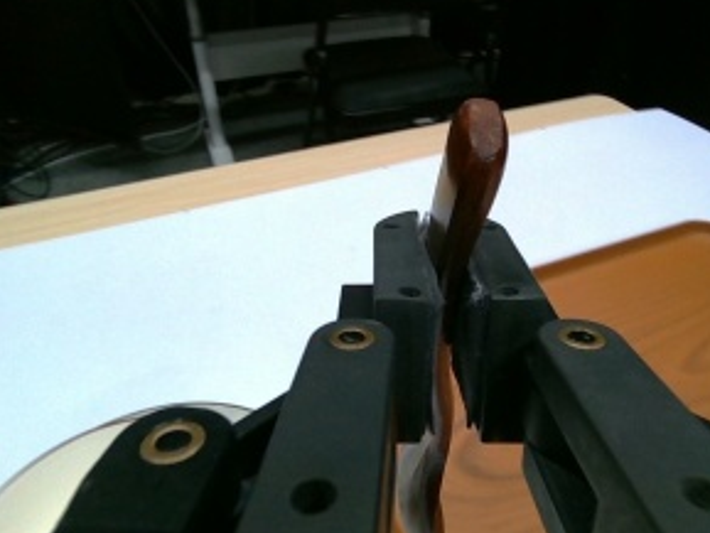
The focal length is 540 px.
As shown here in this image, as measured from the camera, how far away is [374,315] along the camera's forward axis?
0.082 meters

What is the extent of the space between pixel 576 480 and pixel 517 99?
1592 mm

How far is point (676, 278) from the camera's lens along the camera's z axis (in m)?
0.408

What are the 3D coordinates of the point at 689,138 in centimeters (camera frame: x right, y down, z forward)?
(39.2, -15.0, 58.9)

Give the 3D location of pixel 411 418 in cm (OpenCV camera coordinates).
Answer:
(0.9, 2.4, 8.5)

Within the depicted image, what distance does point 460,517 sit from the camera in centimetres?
27.5

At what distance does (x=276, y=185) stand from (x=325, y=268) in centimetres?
15.6

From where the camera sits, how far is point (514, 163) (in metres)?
0.544

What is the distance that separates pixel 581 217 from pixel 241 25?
1.589m

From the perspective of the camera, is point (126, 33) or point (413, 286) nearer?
point (413, 286)

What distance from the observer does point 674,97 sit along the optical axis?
1.207 meters

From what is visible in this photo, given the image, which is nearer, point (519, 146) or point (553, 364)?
point (553, 364)

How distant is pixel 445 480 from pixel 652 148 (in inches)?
18.62

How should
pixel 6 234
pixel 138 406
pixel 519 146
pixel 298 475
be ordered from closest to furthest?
pixel 298 475 → pixel 138 406 → pixel 6 234 → pixel 519 146

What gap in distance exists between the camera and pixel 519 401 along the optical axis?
85mm

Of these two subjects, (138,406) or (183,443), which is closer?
(183,443)

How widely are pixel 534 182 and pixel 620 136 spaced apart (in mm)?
164

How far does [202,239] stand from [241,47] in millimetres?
1408

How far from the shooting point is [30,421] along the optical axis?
1.079 feet

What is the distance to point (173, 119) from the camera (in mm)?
2037

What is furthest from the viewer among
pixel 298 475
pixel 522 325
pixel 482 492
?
pixel 482 492

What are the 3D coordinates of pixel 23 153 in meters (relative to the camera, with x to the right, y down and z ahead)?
(-1.118, -0.384, 1.892)

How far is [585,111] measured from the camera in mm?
674
